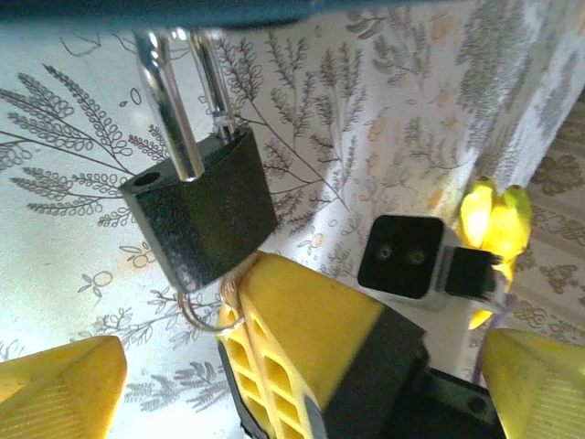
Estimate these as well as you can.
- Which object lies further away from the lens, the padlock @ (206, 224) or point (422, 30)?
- Point (422, 30) is further.
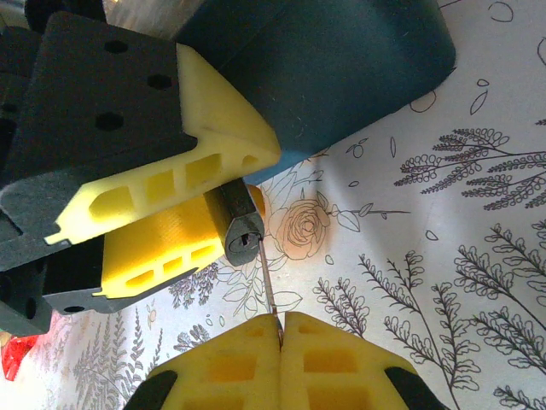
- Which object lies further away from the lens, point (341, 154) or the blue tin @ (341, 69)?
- Point (341, 154) is further.
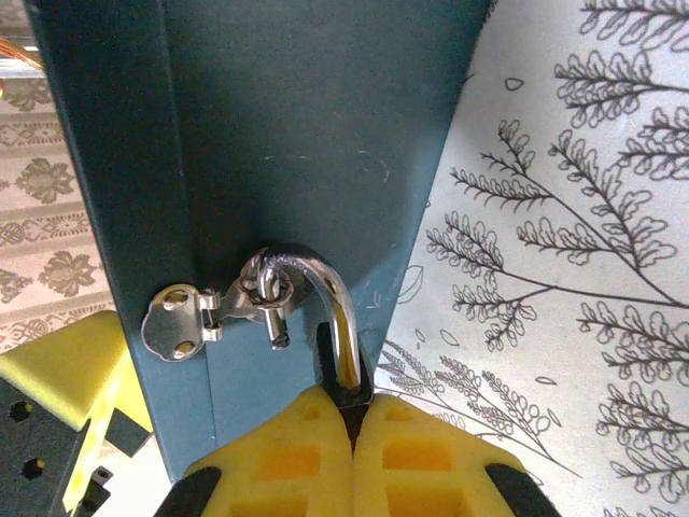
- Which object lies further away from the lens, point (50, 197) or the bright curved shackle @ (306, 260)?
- Point (50, 197) is further.
